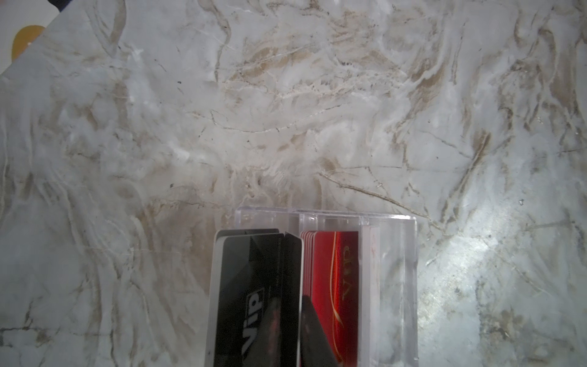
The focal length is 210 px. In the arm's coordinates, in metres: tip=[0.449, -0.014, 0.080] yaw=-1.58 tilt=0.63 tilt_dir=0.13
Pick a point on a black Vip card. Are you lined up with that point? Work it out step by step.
Black Vip card: at (251, 286)
Going straight down, the gripper lands at: (287, 313)
Gap right in the picture ≈ -0.018 m
Gap up in the picture ≈ 0.010 m
Picture right, in the arm's axes = (cos(yaw), sin(yaw)) = (cos(-1.58), sin(-1.58)) = (-0.009, -1.000)
Picture up, in the arm's axes = (-sin(yaw), cos(yaw)) = (1.000, -0.009)
Move = gap right · picture right + gap up · picture up = -0.018 · (-0.009, -1.000) + 0.010 · (1.000, -0.009) = (0.010, 0.018) m
Goal = tip + move = (0.449, -0.014) + (0.010, 0.018) = (0.459, 0.004) m
Length of the move = √(0.010² + 0.018²) = 0.021 m
Lined up (within 0.02 m)? 0.021 ≥ 0.02, so no
